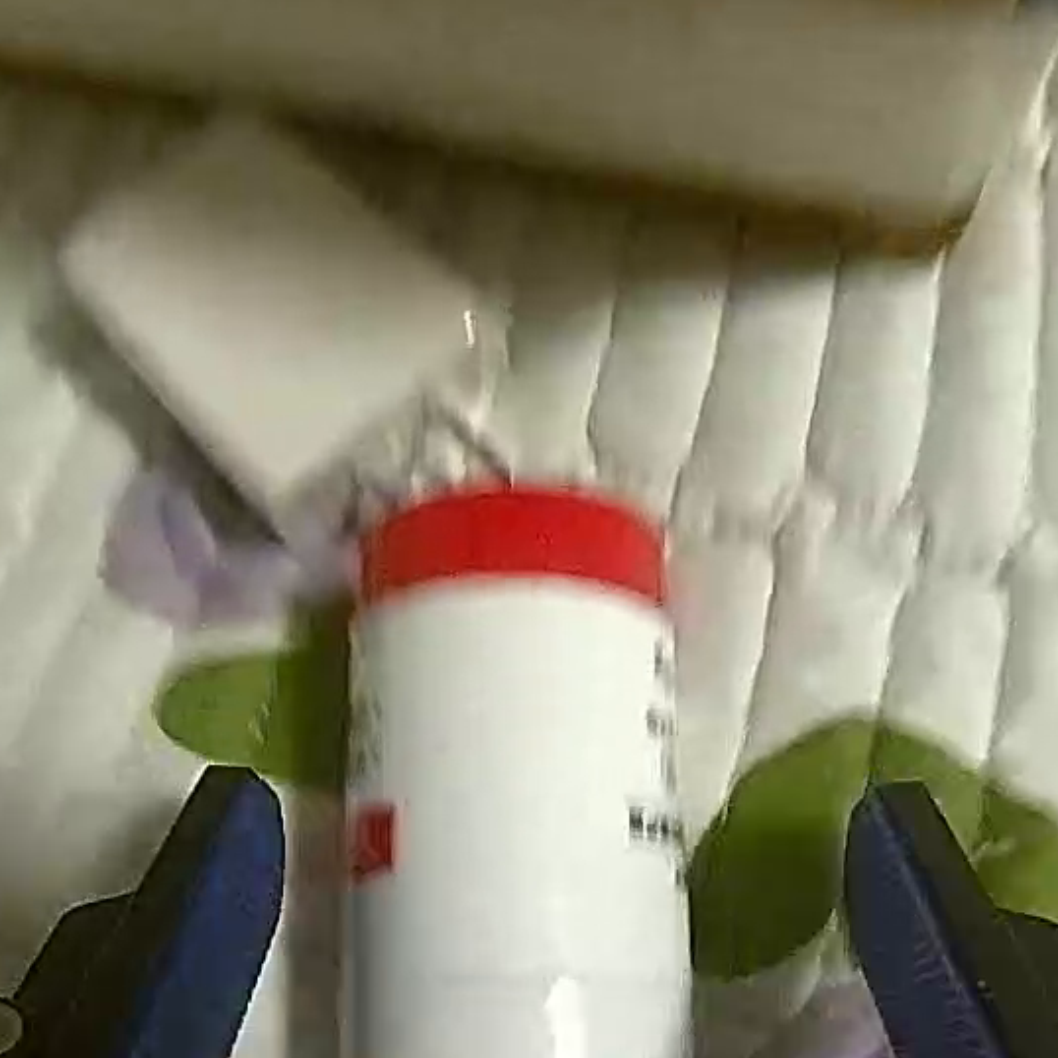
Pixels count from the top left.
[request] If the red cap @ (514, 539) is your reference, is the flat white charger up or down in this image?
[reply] Up.
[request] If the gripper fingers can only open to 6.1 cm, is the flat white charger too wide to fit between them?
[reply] No.
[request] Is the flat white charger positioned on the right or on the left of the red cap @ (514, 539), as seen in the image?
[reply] Left.
